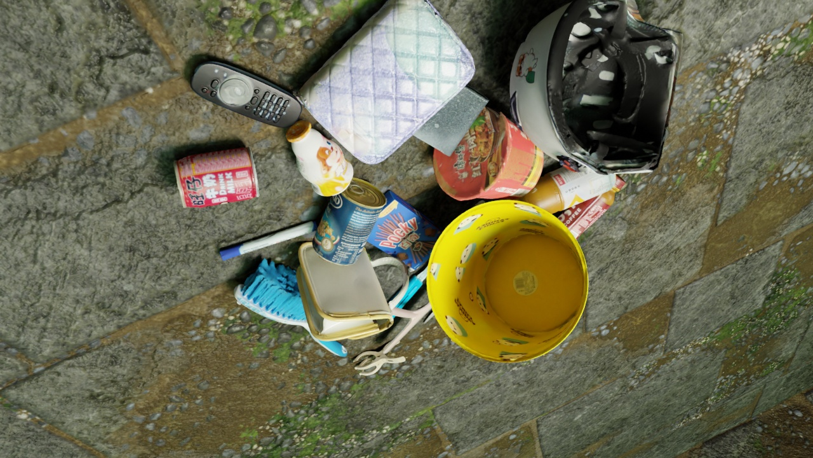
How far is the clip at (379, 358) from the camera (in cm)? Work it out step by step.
Edge pixels: (359, 375), (404, 356)
Physical size ≈ 9.5 cm
Apparent size = √((404 - 359)² + (375 - 356)²) = 49 px
Focal length ≈ 580 px
Distance = focal length × physical size / apparent size = 580 × 9.5 / 49 = 112.4 cm
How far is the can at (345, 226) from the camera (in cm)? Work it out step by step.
Edge pixels: (367, 181), (327, 260)
Physical size ≈ 13.0 cm
Apparent size = √((367 - 327)² + (260 - 181)²) = 89 px
Distance = focal length × physical size / apparent size = 580 × 13.0 / 89 = 84.7 cm
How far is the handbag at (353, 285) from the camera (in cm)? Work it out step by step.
Edge pixels: (302, 300), (399, 301)
Physical size ≈ 14.9 cm
Apparent size = √((399 - 302)² + (301 - 300)²) = 97 px
Distance = focal length × physical size / apparent size = 580 × 14.9 / 97 = 89.1 cm
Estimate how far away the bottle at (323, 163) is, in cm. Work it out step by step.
Edge pixels: (292, 124), (343, 191)
Physical size ≈ 11.0 cm
Apparent size = √((343 - 292)² + (191 - 124)²) = 84 px
Distance = focal length × physical size / apparent size = 580 × 11.0 / 84 = 76.0 cm
